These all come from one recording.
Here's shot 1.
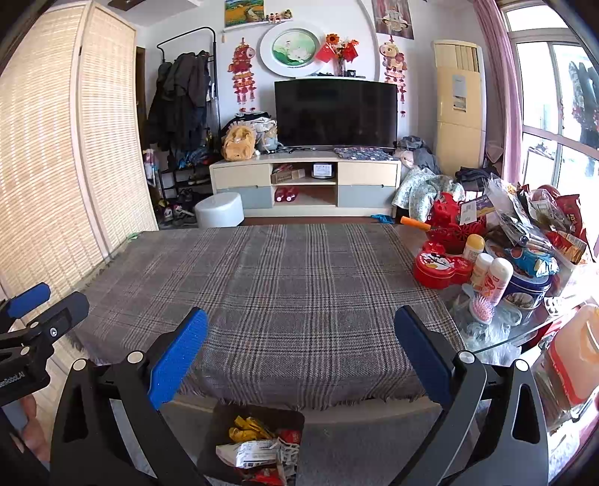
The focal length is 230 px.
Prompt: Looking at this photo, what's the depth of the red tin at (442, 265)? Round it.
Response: 45cm

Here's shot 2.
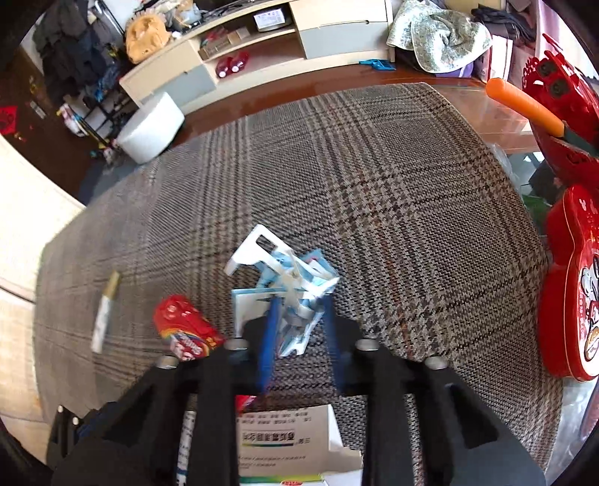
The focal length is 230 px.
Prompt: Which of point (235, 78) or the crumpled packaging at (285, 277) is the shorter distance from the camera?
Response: The crumpled packaging at (285, 277)

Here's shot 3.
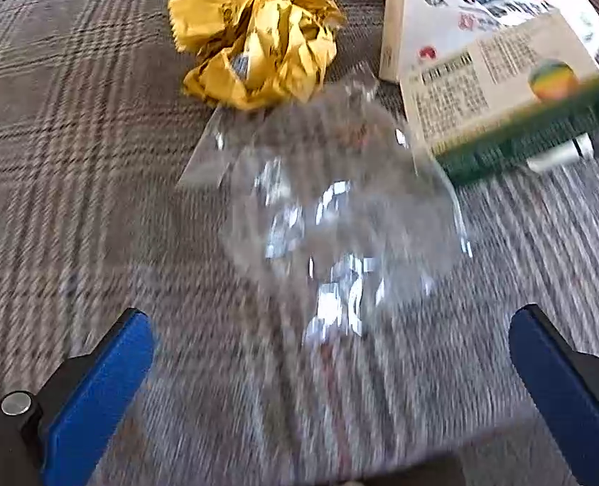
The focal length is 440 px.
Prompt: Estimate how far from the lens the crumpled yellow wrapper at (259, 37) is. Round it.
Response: 19cm

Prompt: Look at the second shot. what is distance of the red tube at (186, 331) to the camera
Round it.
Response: 13cm

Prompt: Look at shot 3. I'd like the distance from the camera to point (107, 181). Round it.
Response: 20cm

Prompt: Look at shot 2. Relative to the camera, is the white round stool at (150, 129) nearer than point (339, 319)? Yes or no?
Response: No

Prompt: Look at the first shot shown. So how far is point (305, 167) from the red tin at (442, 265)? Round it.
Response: 153cm

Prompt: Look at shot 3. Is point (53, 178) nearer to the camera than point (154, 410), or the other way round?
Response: Point (154, 410)

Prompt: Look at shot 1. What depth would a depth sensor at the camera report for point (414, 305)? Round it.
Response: 41cm

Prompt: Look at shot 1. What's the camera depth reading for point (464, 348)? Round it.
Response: 30cm

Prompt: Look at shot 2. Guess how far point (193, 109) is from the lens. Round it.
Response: 106cm

